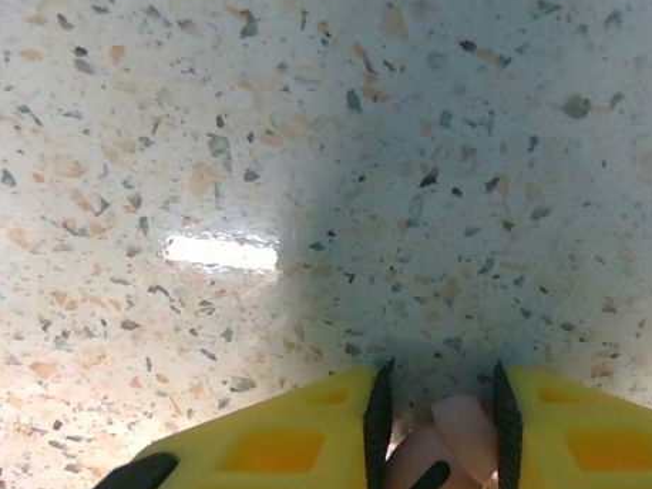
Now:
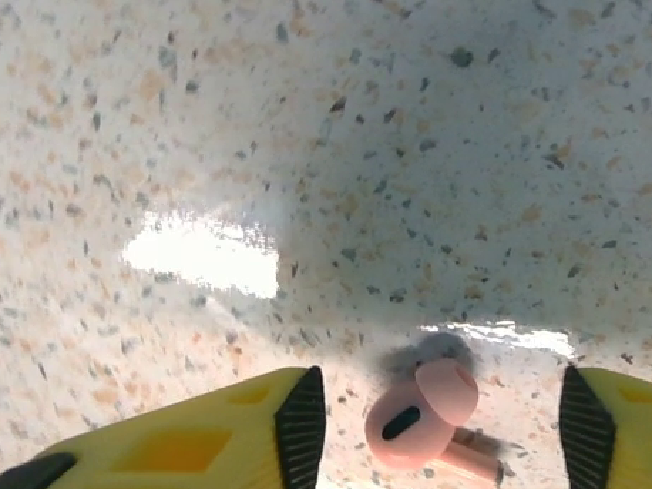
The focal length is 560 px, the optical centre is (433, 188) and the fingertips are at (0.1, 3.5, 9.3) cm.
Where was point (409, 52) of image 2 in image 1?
[511, 106]
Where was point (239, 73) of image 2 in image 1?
[306, 153]
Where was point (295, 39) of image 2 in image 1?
[370, 106]
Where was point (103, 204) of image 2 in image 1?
[162, 317]
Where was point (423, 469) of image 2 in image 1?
out of view
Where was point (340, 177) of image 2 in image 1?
[438, 260]
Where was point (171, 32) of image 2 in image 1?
[219, 114]
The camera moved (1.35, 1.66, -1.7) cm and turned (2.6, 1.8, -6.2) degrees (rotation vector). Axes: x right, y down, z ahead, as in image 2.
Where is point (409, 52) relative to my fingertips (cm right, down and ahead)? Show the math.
Same point in image 1: (511, 106)
Lens distortion: small
Corrected for the turn = (511, 106) rotated by (-2.6, -1.8, 6.2) degrees = (500, 140)
Parallax in x = 500 - 409 = 91 px
Pixels from centre = 500 - 433 = 67 px
Depth = (focal length * move right - pixels from centre * move ahead) / parallax = (560 * 1.35 - 67 * (-1.7)) / 91 = (756 - (-113.9)) / 91 = 869.9 / 91 = 9.6 cm
Right of the camera = (x - centre x) * depth / focal length = (409 - 433) * 9.6 / 560 = -0.4 cm
Down from the camera = (y - centre y) * depth / focal length = (52 - 188) * 9.6 / 560 = -2.3 cm
From the fingertips = (right, down, depth) - fingertips = (-0.4, -2.3, 9.6) - (0.1, 3.5, 9.3) = (-0.5, -5.8, 0.3) cm
Between the fingers? no
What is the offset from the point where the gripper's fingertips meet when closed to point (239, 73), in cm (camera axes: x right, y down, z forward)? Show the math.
Same point in image 1: (306, 153)
Lens distortion: small
Corrected for the turn = (306, 153) rotated by (-2.6, -1.8, 6.2) degrees = (291, 164)
Parallax in y = 164 - 73 = 91 px
Pixels from centre = 164 - 188 = -24 px
Depth = (focal length * move down - pixels from centre * move ahead) / parallax = (560 * 1.66 - (-24) * (-1.7)) / 91 = (929.6 - 40.8) / 91 = 888.8 / 91 = 9.8 cm
Right of the camera = (x - centre x) * depth / focal length = (239 - 433) * 9.8 / 560 = -3.4 cm
Down from the camera = (y - centre y) * depth / focal length = (73 - 188) * 9.8 / 560 = -2.0 cm
From the fingertips = (right, down, depth) - fingertips = (-3.4, -2.0, 9.8) - (0.1, 3.5, 9.3) = (-3.5, -5.5, 0.5) cm
Between the fingers? no
